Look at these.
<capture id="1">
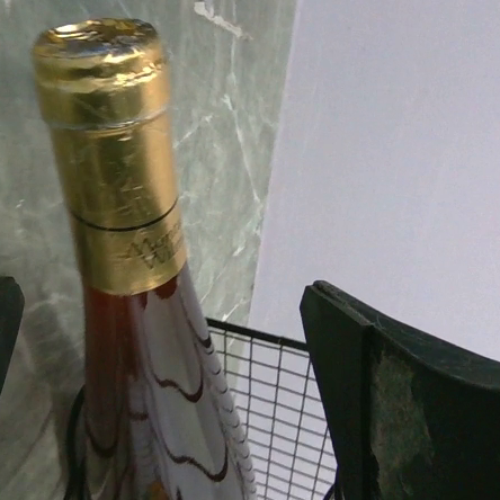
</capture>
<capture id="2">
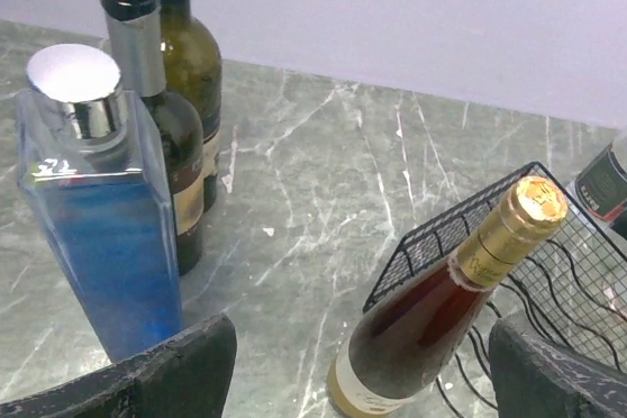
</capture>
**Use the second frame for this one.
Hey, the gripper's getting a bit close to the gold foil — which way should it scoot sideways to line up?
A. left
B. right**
B.

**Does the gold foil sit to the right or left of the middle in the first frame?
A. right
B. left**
B.

